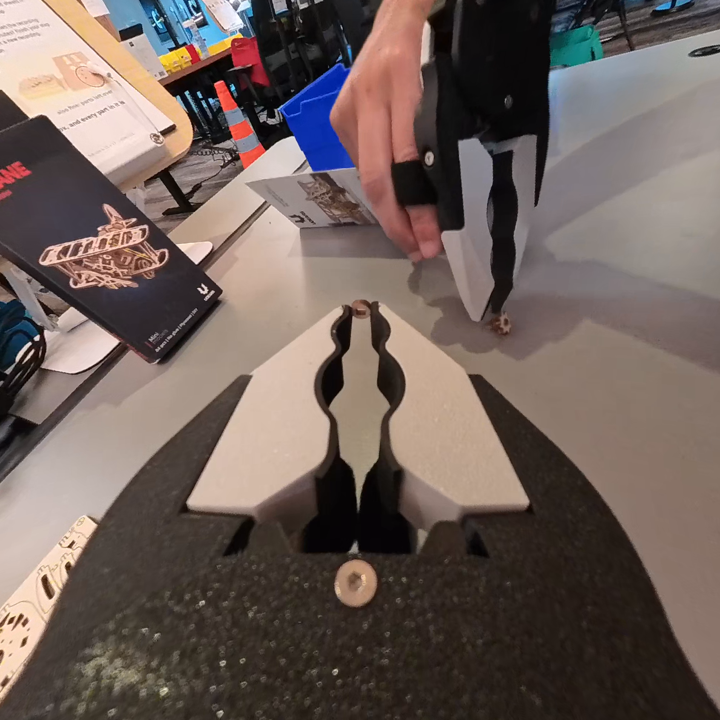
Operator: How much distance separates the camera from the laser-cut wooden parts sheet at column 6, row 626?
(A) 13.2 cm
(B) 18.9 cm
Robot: B
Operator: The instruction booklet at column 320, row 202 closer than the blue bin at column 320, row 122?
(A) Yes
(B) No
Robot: A
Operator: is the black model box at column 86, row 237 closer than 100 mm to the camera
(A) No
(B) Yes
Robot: A
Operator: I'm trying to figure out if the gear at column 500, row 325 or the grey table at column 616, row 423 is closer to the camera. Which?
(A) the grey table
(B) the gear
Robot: A
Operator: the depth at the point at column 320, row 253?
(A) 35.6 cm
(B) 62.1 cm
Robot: A
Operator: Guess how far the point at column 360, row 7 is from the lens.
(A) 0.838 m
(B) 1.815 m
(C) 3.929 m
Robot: B
